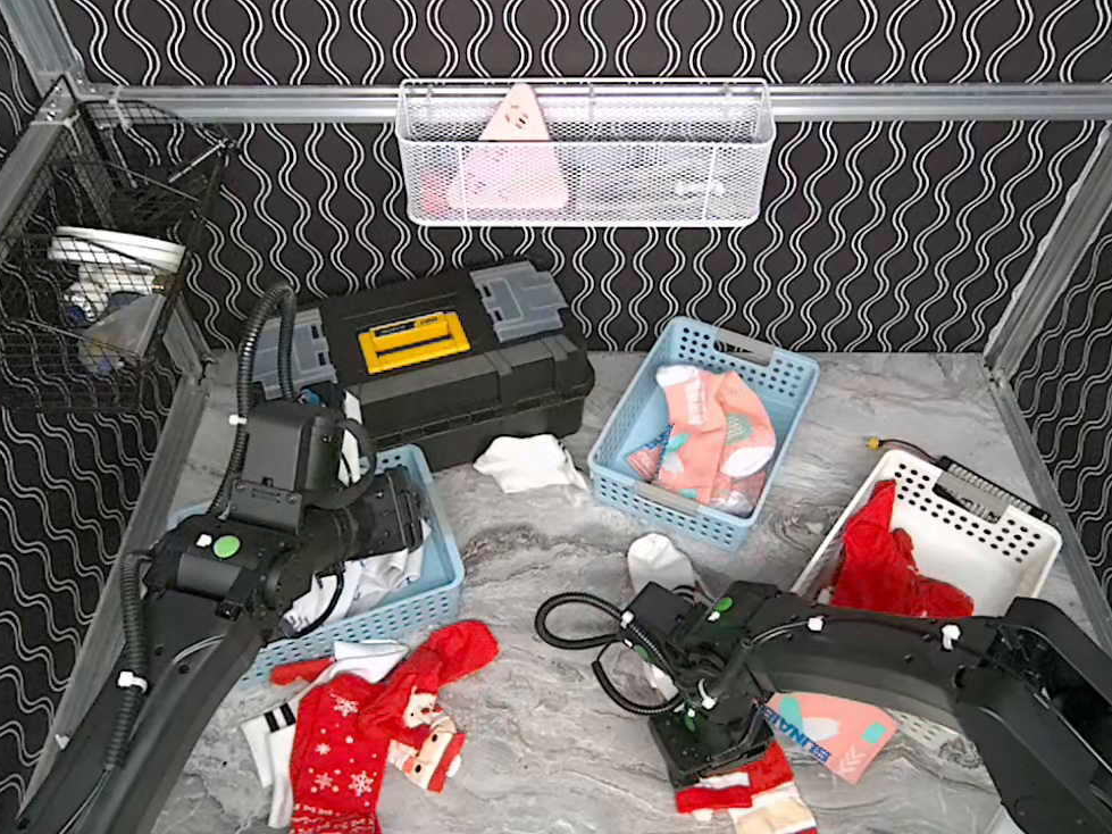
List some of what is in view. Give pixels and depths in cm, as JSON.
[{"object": "pink triangle card", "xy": [513, 166], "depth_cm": 88.2}]
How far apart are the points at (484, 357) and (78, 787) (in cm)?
64.6
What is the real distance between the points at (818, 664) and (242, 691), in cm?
62.9
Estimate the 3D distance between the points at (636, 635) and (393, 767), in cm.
30.3
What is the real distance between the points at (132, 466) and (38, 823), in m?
0.775
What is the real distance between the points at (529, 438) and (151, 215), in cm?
50.7
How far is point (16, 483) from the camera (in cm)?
86.3
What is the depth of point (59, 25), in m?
0.892
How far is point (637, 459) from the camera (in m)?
1.093
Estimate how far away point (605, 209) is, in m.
0.922
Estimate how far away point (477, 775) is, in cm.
86.2
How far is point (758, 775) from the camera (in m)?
0.850
